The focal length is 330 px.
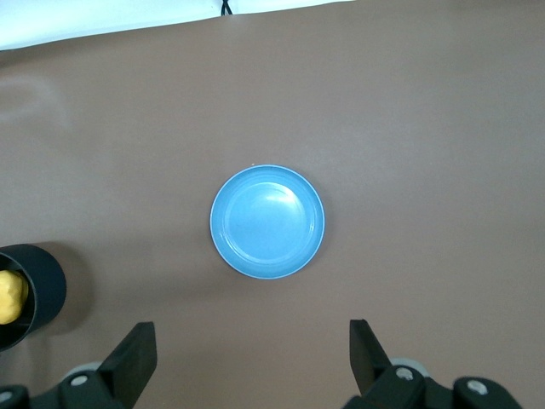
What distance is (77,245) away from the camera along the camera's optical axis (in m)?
0.604

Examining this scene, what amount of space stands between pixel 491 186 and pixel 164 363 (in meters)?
0.674

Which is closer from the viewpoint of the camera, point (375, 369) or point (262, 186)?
point (375, 369)

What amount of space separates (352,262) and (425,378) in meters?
0.498

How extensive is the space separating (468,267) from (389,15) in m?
0.465

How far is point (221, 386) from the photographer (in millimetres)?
607

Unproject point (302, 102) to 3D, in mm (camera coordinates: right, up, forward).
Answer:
(49, 181, 578)

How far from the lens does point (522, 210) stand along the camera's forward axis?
57.6 cm

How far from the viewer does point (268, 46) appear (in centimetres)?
57.5

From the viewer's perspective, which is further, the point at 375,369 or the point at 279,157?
the point at 279,157

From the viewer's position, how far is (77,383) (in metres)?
0.101

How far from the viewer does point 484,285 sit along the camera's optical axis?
585mm

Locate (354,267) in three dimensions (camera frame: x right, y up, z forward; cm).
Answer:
(14.3, -11.0, 59.0)

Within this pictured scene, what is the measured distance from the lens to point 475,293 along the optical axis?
1.923ft

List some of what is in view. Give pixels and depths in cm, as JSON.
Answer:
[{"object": "potato", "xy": [9, 296], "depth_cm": 54.3}, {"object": "pot", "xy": [38, 290], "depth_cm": 53.4}]

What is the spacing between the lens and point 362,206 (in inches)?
23.02

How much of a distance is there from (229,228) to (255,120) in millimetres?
197

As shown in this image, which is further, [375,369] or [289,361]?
[289,361]
